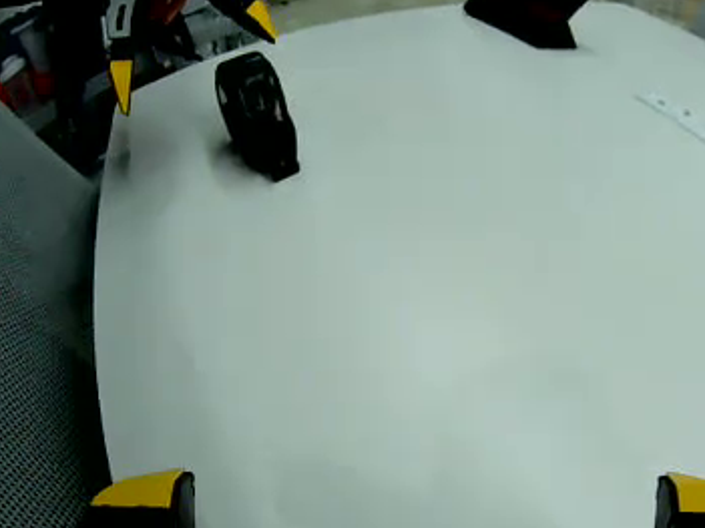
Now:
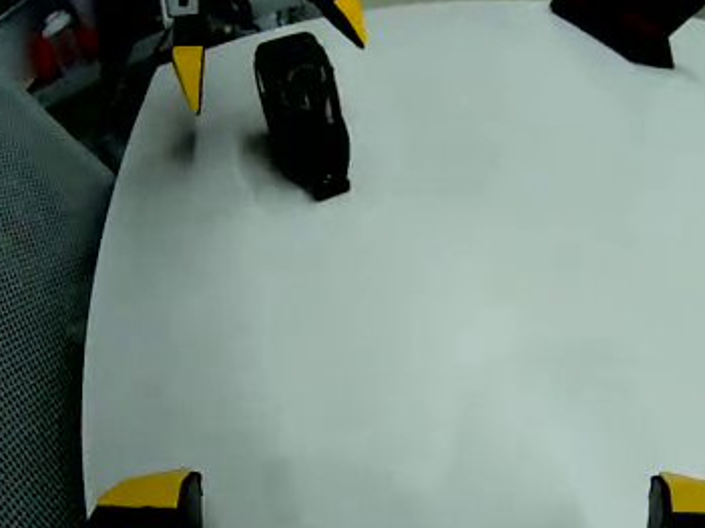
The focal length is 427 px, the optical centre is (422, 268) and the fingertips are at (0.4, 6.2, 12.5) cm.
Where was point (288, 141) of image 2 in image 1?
[248, 138]
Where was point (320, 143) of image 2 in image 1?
[275, 137]
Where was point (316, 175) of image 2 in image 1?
[273, 164]
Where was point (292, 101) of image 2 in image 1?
[250, 104]
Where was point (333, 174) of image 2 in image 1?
[286, 160]
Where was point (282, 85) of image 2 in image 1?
[242, 92]
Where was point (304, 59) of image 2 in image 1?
[255, 71]
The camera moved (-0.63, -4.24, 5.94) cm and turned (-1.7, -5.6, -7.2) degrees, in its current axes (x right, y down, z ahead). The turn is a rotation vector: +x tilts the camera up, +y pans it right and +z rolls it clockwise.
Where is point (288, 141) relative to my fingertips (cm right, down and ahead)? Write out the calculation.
In image 1: (248, 138)
Lens distortion: too large to triangulate
Depth by eye ≈ 24.4 cm
Right of the camera ≈ -8.2 cm
Down from the camera ≈ -7.8 cm
Offset = (right, down, depth) - fingertips = (-8.2, -7.8, 24.4) - (0.4, 6.2, 12.5) = (-8.6, -14.0, 11.9) cm
Would closing now pinch that exact spot? no
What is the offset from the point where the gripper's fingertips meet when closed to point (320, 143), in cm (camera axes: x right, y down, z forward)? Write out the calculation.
In image 1: (275, 137)
Lens distortion: too large to triangulate
Depth by eye ≈ 24.3 cm
Right of the camera ≈ -6.1 cm
Down from the camera ≈ -7.5 cm
Offset = (right, down, depth) - fingertips = (-6.1, -7.5, 24.3) - (0.4, 6.2, 12.5) = (-6.5, -13.7, 11.8) cm
Would closing now pinch that exact spot? no
